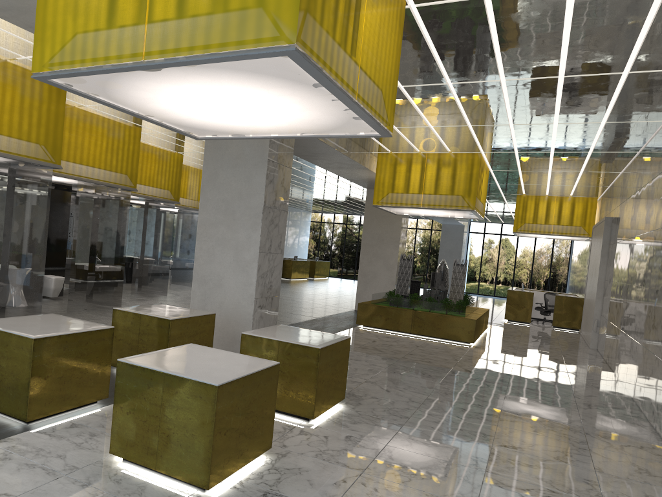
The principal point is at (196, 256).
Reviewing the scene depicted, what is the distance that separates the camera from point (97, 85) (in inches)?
242

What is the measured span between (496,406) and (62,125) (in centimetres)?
1074

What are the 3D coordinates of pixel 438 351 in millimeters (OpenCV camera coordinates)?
(6768, 2656, 15471)

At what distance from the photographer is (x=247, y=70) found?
16.8 ft

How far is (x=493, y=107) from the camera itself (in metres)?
11.8

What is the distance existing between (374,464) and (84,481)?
11.5ft

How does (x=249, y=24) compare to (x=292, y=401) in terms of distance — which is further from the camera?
(x=292, y=401)

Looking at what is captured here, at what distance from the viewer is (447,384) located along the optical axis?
11.5m

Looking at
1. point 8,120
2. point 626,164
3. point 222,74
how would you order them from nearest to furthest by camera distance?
point 222,74 → point 8,120 → point 626,164

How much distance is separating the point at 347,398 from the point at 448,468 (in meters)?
2.86

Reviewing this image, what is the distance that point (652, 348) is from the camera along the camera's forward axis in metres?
10.4

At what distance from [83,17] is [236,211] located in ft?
23.0

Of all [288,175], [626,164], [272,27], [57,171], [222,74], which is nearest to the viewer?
[272,27]

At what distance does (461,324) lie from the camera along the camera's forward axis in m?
17.2

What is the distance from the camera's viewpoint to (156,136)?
62.5 ft

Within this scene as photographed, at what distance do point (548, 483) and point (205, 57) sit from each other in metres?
6.40

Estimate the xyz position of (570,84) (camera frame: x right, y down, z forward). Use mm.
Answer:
(6674, -3073, 9840)

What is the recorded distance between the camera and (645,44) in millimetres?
7865

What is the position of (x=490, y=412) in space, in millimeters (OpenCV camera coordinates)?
(5111, 2713, 9629)

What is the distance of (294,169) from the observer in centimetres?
2425

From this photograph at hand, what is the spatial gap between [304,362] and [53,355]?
3.56 metres

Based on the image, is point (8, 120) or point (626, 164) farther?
point (626, 164)

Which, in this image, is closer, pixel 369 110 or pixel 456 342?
pixel 369 110
